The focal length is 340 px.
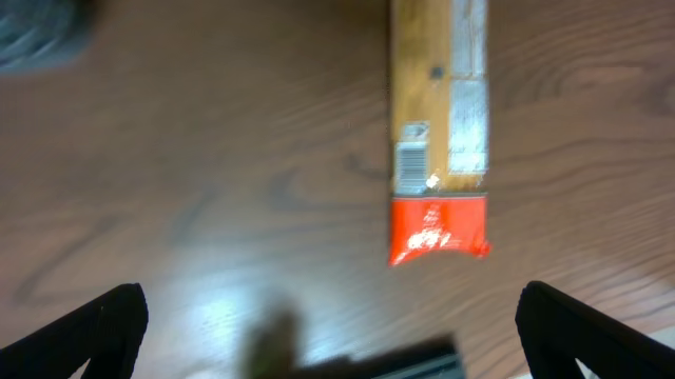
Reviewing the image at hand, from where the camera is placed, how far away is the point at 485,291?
0.341 meters

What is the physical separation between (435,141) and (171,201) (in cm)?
23.8

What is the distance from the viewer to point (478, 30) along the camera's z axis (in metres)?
0.289

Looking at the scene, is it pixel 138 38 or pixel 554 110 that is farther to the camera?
pixel 554 110

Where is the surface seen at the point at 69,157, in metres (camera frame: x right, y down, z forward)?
(-0.231, -0.027, 0.295)

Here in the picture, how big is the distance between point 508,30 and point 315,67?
0.189 metres

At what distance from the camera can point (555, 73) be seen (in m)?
0.331

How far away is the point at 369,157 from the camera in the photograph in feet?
1.049

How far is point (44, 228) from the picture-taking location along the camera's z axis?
298 mm

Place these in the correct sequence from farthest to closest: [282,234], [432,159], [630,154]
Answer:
[630,154]
[282,234]
[432,159]

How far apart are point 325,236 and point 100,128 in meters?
0.220

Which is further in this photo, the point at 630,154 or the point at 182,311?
the point at 630,154

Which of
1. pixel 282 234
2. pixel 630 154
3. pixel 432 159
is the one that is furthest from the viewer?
pixel 630 154

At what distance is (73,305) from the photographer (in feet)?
1.000

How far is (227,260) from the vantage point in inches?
12.39

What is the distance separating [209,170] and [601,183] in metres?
0.386

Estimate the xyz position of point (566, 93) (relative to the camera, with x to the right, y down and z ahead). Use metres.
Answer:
(0.229, -0.093, 0.334)

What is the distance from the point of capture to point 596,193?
34.4cm

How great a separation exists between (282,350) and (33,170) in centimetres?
27.3

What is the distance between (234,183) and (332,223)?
9.7 centimetres

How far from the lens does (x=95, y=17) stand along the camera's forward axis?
0.289m

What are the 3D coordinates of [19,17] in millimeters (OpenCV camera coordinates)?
(-198, -108, 214)

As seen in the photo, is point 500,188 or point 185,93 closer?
point 185,93
